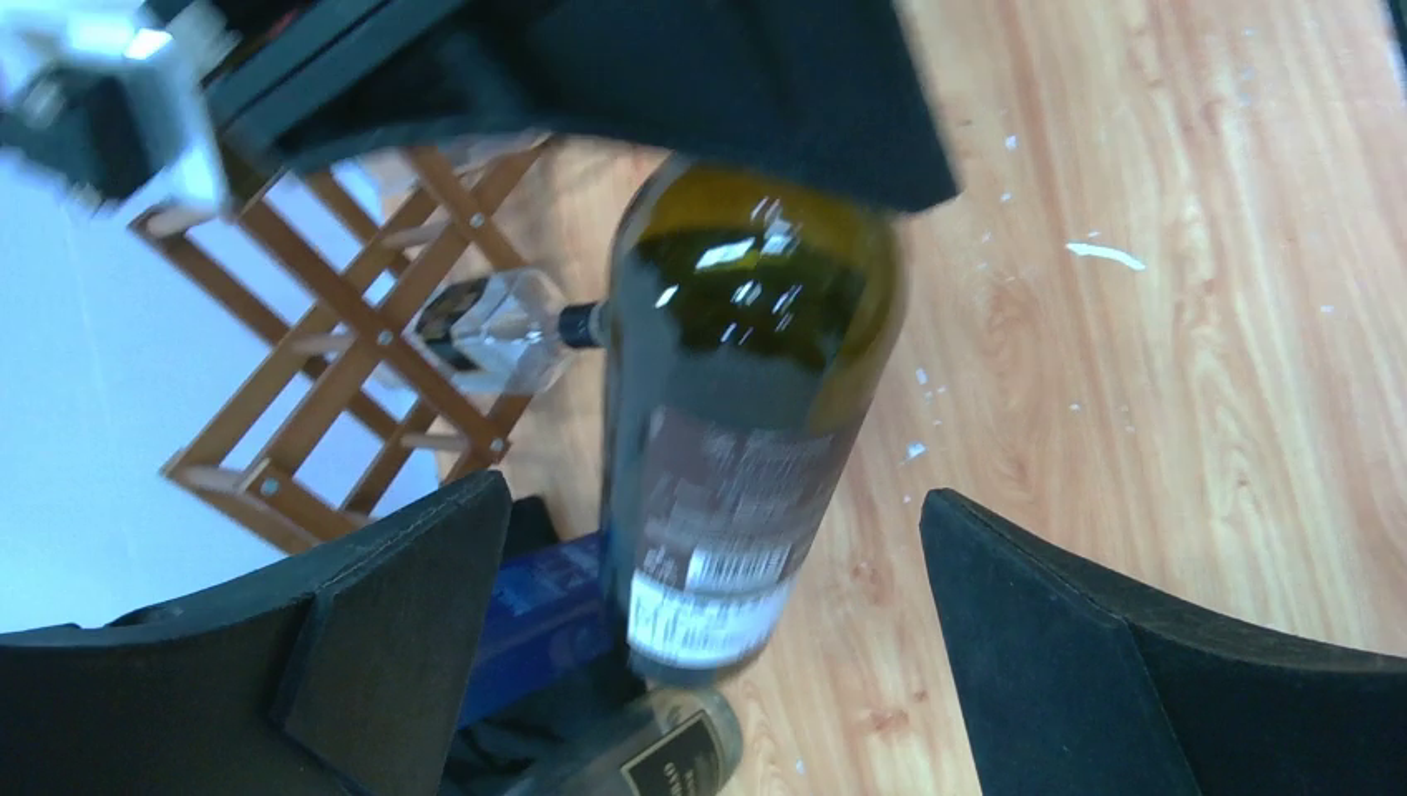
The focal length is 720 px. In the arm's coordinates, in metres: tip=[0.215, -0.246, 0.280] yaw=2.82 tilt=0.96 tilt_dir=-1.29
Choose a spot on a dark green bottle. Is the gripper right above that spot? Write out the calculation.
Dark green bottle: at (754, 310)
Going straight down, the gripper lands at: (809, 466)
Offset right in the image ≈ -0.001 m
Offset up in the image ≈ 0.038 m
Image right, in the arm's axes = (cos(yaw), sin(yaw)) = (cos(2.82), sin(2.82)) = (-0.949, 0.316)
Image up, in the arm's axes = (-sin(yaw), cos(yaw)) = (-0.316, -0.949)
Move = offset right · image right + offset up · image up = -0.001 · (-0.949, 0.316) + 0.038 · (-0.316, -0.949) = (-0.011, -0.036) m
Goal = tip + move = (0.215, -0.246) + (-0.011, -0.036) = (0.204, -0.282) m
Length of the move = √((-0.011)² + (-0.036)²) = 0.038 m
Lined up (within 0.02 m)? 0.038 ≥ 0.02, so no
